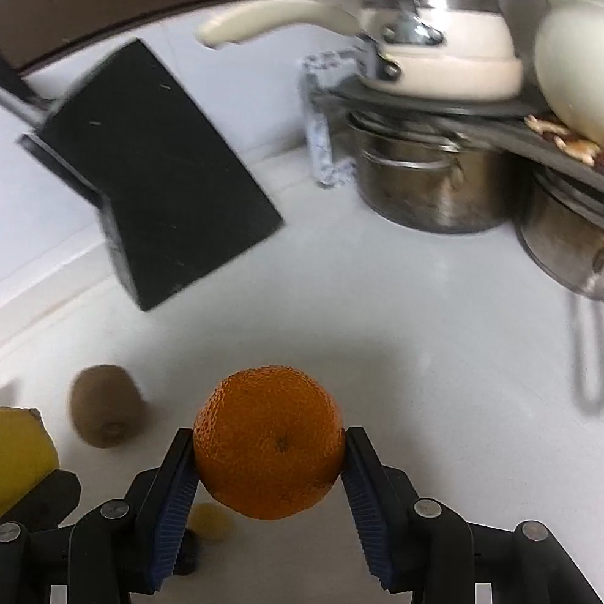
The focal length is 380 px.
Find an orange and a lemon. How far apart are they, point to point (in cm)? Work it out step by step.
Orange: at (268, 440), depth: about 9.8 cm
Lemon: at (0, 453), depth: about 11.0 cm
Gap across the image: about 10.1 cm
Depth gap = 11.0 - 9.8 = 1.2 cm
Distance = sqrt(gap across the image^2 + depth gap^2) = sqrt(10.1^2 + 1.2^2) = 10.2 cm
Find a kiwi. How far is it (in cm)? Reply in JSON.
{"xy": [105, 398], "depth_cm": 22.8}
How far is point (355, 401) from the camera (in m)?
0.242
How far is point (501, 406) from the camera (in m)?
0.212
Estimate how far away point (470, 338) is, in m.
0.253
